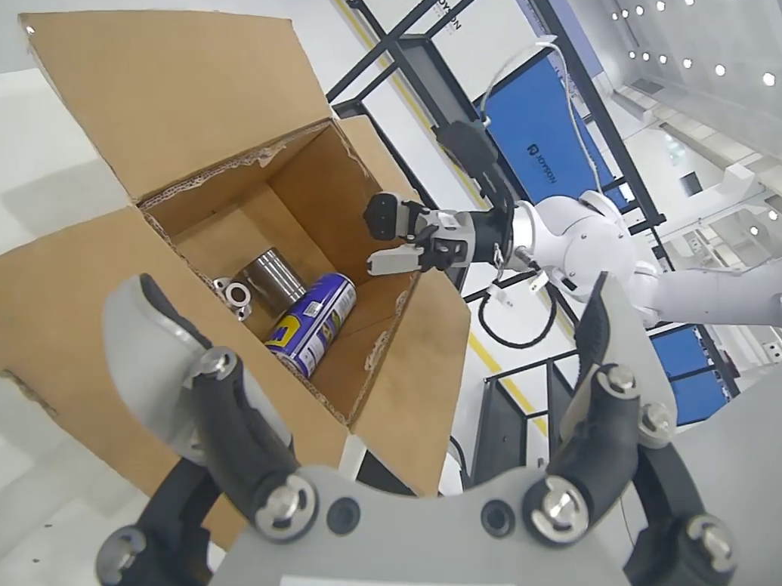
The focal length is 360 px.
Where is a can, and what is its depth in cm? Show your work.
Location: (304, 334)
Endpoints: (292, 305), (336, 333)
Span in the image = sqrt((336 - 292)^2 + (333 - 305)^2) = 52 px
True span ≈ 6.3 cm
Depth = focal length * true span / span in the image = 360 * 6.3 / 52 = 43.6 cm
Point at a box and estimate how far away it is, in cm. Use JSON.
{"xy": [210, 115], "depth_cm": 29.4}
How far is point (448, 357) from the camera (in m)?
0.455
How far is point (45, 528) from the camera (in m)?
0.233
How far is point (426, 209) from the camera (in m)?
0.394
